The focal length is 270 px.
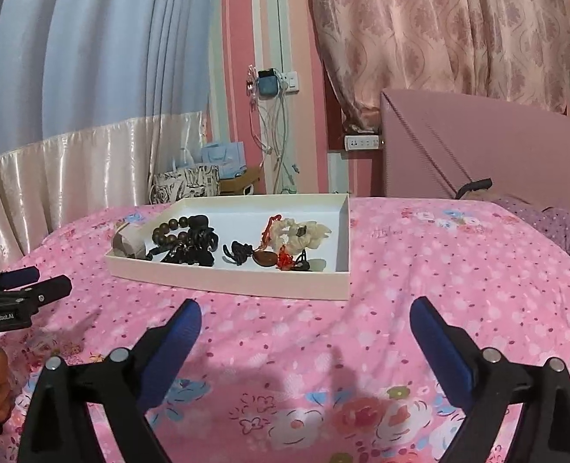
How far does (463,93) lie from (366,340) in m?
1.19

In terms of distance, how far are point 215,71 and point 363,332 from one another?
4.052 ft

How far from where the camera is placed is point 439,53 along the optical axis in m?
0.79

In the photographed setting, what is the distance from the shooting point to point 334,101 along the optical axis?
1.01 meters

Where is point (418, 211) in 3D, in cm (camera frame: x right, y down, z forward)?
(22.5, -3.3, 41.5)

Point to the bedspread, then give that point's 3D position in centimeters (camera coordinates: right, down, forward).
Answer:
(478, 284), at (20.6, 6.0, 23.1)

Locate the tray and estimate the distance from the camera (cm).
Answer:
(233, 277), 27.1 cm

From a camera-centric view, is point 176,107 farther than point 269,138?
No

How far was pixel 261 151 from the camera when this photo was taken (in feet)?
3.85

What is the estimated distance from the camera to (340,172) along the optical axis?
1139 mm

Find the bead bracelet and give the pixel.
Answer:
(170, 230)

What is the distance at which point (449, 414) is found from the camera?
4.78 inches

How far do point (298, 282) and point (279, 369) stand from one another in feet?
0.30

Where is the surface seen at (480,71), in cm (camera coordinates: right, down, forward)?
(83.5, -69.5, 77.7)

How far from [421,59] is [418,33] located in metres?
0.12

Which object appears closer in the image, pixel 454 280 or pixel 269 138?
pixel 454 280

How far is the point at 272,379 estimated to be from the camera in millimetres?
179

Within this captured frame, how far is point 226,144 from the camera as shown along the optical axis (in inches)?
44.67

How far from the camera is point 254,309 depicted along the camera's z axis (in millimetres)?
259

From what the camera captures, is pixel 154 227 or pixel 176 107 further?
pixel 176 107
